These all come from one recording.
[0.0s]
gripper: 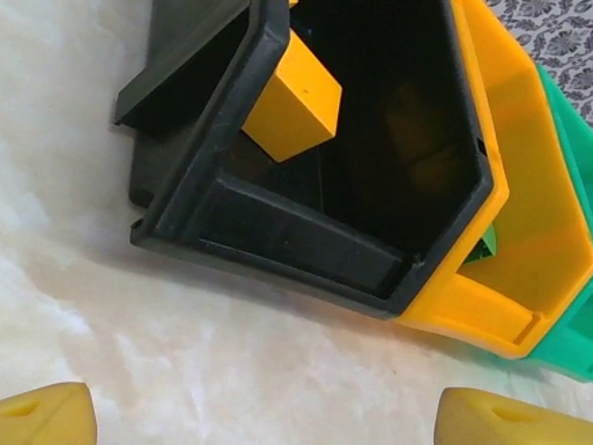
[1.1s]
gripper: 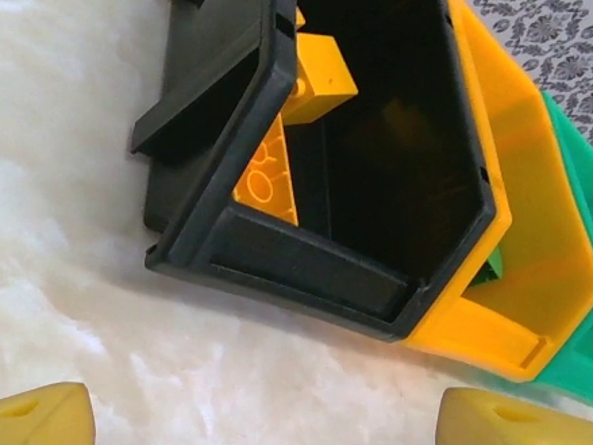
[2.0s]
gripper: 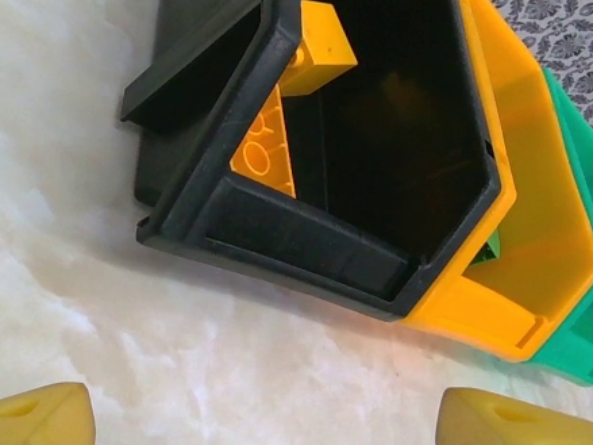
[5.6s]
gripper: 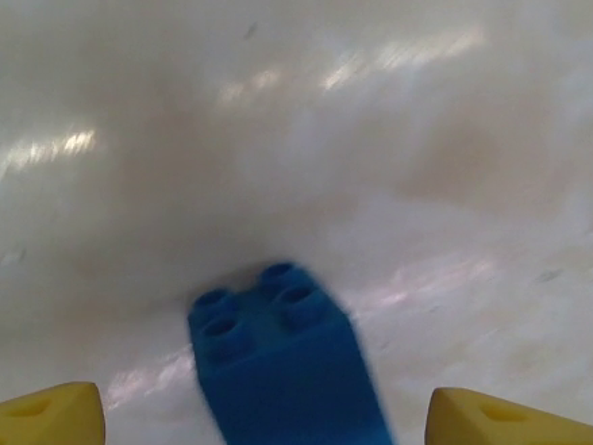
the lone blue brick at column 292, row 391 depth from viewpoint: 97mm
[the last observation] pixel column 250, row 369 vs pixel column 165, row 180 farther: pixel column 165, row 180
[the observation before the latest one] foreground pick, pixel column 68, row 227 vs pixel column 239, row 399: pixel column 68, row 227
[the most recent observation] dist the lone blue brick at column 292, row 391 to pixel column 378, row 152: 61mm
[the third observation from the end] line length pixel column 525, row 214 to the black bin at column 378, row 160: 122mm
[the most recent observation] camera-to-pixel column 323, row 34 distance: 120mm
